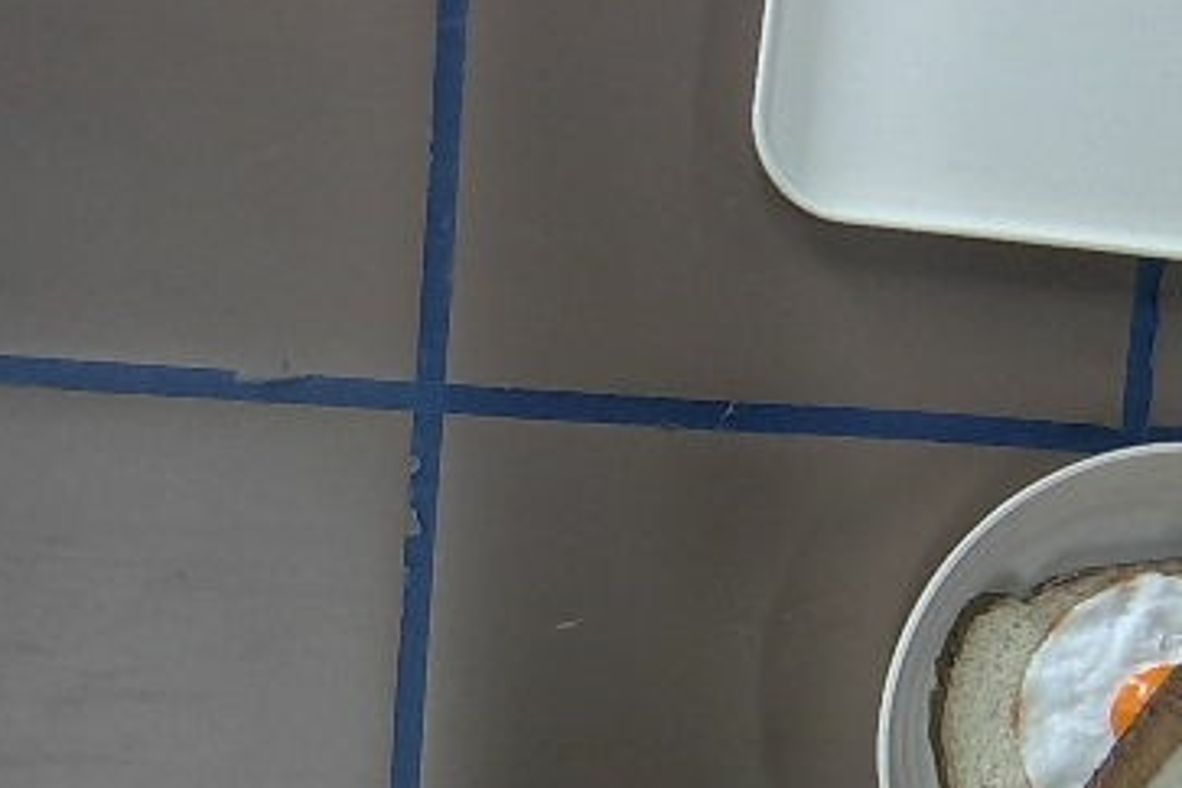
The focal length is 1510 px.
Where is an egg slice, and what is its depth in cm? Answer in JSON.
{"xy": [1115, 646], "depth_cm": 49.6}
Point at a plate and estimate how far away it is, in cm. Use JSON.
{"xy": [1131, 506], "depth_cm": 50.7}
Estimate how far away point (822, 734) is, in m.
0.521
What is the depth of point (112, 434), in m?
0.498
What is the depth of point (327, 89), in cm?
49.1
